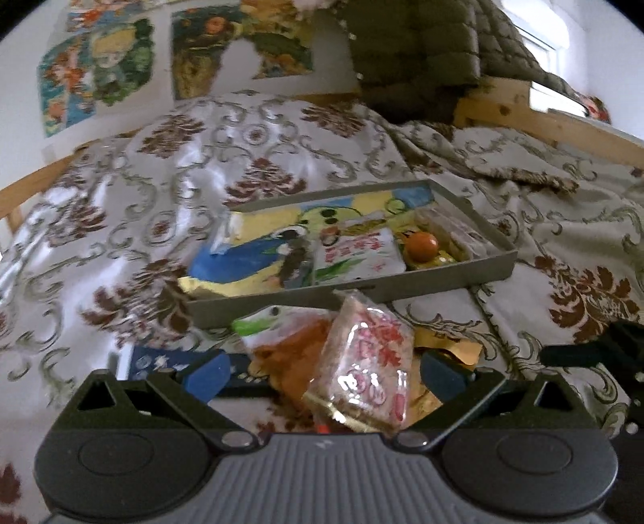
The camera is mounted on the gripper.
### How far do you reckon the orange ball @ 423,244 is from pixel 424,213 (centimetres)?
roughly 8.7 cm

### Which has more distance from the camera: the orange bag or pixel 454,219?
pixel 454,219

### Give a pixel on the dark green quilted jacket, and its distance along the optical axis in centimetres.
423,53, 60.2 cm

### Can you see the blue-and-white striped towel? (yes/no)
no

